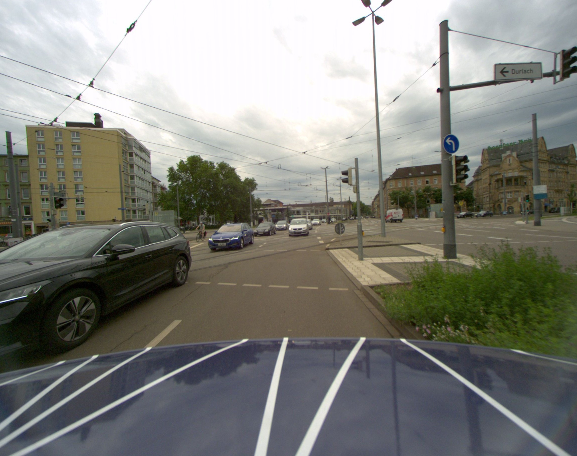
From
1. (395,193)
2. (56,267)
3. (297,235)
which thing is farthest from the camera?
(395,193)

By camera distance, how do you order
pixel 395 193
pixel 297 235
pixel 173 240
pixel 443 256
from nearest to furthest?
1. pixel 173 240
2. pixel 443 256
3. pixel 297 235
4. pixel 395 193

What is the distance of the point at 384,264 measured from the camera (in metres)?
7.44

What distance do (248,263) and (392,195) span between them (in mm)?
79985

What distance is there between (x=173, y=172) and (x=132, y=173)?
984cm

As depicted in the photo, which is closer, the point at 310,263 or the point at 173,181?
the point at 310,263

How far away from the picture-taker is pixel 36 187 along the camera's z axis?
4495 centimetres

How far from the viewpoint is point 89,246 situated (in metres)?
4.46

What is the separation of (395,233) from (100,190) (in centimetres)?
5704

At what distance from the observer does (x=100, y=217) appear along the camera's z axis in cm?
4776

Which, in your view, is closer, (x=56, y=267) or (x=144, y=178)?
(x=56, y=267)

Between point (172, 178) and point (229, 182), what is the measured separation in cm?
1435

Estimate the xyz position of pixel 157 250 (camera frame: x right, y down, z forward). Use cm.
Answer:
(-282, 47, 488)

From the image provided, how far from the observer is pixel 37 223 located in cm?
4526

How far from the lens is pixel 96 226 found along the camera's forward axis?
47695 millimetres

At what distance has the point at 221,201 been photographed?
64.6 metres

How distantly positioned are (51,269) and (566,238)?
69.3 ft

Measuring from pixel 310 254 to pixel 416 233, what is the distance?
42.7 ft

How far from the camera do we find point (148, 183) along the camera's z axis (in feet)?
202

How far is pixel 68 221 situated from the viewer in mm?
46459

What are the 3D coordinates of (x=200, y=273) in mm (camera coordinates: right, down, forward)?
(-2933, 1501, 7571)

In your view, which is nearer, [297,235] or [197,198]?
[297,235]

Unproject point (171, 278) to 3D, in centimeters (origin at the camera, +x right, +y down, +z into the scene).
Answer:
(-270, 115, 526)
